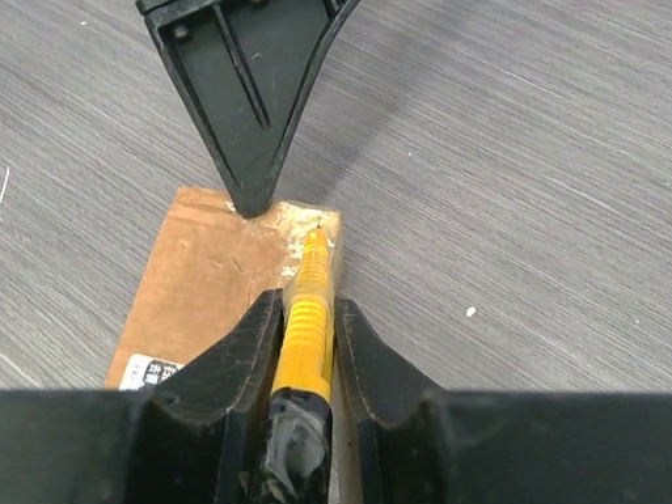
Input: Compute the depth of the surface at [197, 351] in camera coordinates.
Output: The depth is 18.6 centimetres.
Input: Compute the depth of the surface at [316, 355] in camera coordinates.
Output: The depth is 10.2 centimetres.
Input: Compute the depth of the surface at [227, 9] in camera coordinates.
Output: The depth is 17.4 centimetres.
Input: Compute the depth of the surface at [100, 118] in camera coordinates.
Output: The depth is 31.2 centimetres.
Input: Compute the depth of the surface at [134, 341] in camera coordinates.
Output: The depth is 19.0 centimetres.
